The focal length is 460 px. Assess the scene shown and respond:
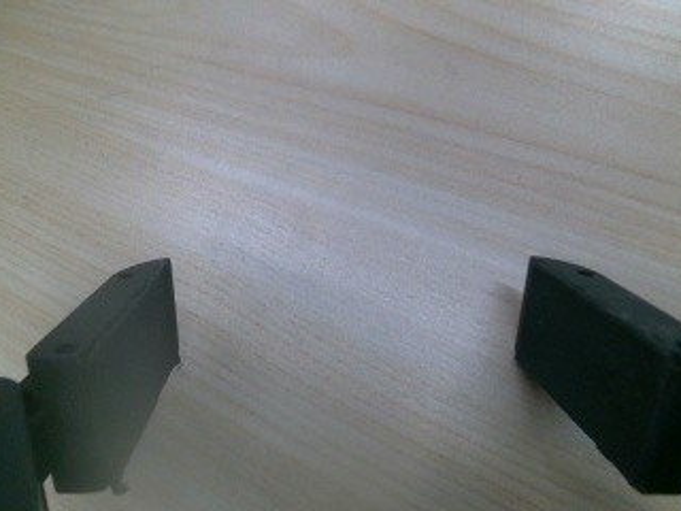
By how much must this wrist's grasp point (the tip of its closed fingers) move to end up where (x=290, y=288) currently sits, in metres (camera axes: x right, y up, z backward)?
(-0.013, -0.002, -0.001)

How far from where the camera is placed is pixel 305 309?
112mm

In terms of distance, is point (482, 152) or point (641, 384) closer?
point (641, 384)

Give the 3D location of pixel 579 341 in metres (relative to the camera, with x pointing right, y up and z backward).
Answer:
(0.038, -0.014, -0.076)

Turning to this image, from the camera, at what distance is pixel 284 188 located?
0.12 m

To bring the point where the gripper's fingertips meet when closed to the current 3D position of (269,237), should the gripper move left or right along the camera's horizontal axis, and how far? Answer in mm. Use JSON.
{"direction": "left", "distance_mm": 19}

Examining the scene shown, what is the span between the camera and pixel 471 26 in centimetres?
13.5

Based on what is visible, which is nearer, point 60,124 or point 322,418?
point 322,418

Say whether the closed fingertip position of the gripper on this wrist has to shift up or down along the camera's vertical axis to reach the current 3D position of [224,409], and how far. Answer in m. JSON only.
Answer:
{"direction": "down", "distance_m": 0.029}

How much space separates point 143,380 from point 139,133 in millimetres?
81

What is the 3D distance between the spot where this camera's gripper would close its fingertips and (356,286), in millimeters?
4

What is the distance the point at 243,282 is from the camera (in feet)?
0.38

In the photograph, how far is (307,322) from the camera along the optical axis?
0.11 m

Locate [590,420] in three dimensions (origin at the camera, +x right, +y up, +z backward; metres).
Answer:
(0.039, -0.026, -0.075)

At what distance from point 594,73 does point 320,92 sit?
0.242ft

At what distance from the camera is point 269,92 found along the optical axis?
132 millimetres

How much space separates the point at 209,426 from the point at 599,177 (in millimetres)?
112

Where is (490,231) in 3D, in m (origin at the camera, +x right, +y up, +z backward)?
(0.036, 0.006, -0.116)

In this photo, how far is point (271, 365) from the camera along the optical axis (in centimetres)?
10.8

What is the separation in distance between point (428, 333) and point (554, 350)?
32 millimetres

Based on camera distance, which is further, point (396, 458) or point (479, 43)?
point (479, 43)

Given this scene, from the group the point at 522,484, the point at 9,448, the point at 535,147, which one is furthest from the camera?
the point at 535,147

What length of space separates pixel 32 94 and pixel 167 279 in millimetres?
96

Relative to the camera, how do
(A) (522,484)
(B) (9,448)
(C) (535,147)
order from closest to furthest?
(B) (9,448) → (A) (522,484) → (C) (535,147)

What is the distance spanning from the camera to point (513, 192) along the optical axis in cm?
11.9

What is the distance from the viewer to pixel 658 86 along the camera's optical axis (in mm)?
126

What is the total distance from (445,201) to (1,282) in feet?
0.39
